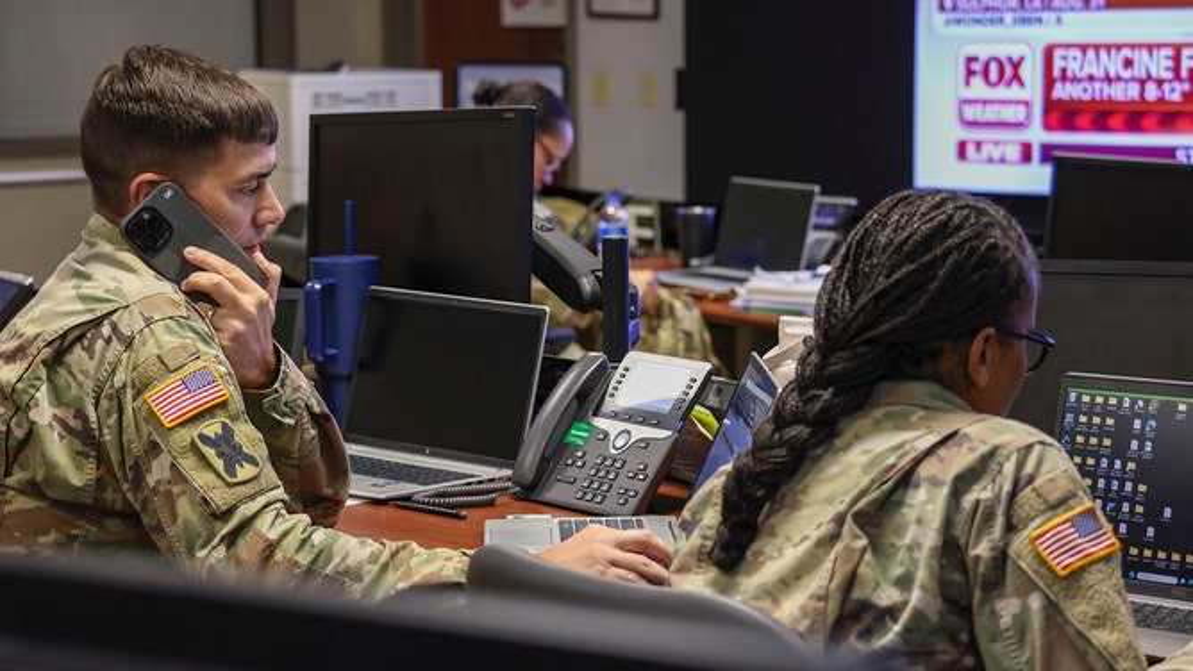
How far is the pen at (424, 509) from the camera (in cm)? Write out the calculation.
Edge pixels: (391, 502), (467, 516)
Actual size parallel to the image plane ~ 11.2 cm
Apparent size = sqrt((467 - 391)**2 + (516 - 502)**2) = 77 px
Focal length ~ 1580 px
Distance from the camera = focal length * actual size / apparent size = 1580 * 11.2 / 77 = 229.8 cm
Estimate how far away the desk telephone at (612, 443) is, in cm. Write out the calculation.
Edge pixels: (517, 495), (711, 368)
Actual size parallel to the image plane ~ 33.6 cm
Apparent size = sqrt((711 - 517)**2 + (495 - 368)**2) = 232 px
Distance from the camera = focal length * actual size / apparent size = 1580 * 33.6 / 232 = 228.8 cm
